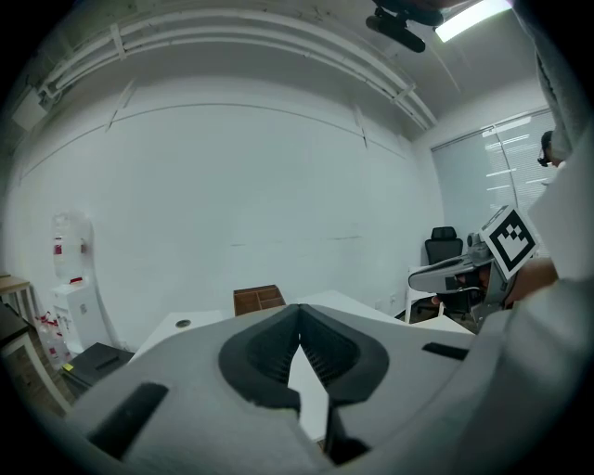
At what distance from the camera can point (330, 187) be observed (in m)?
1.024

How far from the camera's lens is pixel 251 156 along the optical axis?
82.4 centimetres

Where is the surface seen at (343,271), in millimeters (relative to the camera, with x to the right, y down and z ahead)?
(365, 276, 1043)

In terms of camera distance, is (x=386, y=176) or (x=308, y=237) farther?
(x=386, y=176)

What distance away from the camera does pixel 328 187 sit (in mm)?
1016

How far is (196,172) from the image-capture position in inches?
27.48

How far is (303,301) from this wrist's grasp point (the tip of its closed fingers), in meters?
0.612

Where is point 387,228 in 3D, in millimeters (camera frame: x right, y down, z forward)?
(893, -74, 1243)

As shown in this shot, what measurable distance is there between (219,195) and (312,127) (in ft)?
3.017

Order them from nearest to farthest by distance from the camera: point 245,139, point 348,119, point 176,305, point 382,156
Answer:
point 176,305 < point 245,139 < point 348,119 < point 382,156

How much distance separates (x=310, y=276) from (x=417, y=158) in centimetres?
236.5

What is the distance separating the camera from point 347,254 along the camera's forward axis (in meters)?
1.059

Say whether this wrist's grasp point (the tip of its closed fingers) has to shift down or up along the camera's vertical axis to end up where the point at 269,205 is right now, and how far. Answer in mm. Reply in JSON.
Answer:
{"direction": "up", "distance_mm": 247}

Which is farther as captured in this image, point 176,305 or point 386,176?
point 386,176

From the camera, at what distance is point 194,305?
0.674 m

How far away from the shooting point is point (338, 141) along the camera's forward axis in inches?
42.44

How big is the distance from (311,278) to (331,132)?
49.14 inches

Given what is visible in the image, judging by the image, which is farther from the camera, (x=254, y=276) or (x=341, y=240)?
(x=341, y=240)

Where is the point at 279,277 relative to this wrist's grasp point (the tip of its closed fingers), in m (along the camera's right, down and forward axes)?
(-0.118, 0.215, 0.761)

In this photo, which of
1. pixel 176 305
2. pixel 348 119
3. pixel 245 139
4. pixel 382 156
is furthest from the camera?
pixel 382 156

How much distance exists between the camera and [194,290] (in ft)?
2.232

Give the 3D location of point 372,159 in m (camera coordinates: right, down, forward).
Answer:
(0.773, -0.790, 1.226)

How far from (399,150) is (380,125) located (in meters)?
0.422

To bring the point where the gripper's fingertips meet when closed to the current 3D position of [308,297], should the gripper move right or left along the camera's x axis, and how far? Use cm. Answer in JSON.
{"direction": "right", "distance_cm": 5.4}

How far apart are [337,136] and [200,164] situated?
3.686ft

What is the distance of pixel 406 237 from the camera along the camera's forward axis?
136.7 cm

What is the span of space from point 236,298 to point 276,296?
0.168 meters
